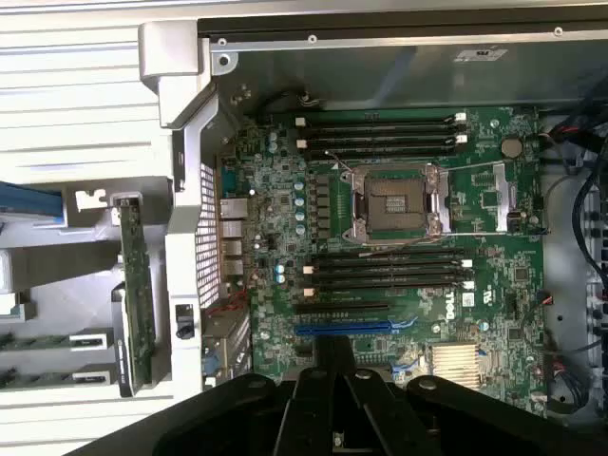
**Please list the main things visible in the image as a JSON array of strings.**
["green motherboard", "processor socket", "memory slots", "blue expansion slot", "metal computer case", "cables", "coin cell battery", "black gripper"]

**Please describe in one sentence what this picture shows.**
The picture shows the inside of an opened metal computer case containing a green circuit board with memory slots and a processor socket, with a black gripper at the bottom edge.

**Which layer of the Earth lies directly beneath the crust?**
The mantle

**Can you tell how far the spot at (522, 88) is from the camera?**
0.311 m

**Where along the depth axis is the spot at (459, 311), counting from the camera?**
0.357 m

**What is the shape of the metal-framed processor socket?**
Roughly square

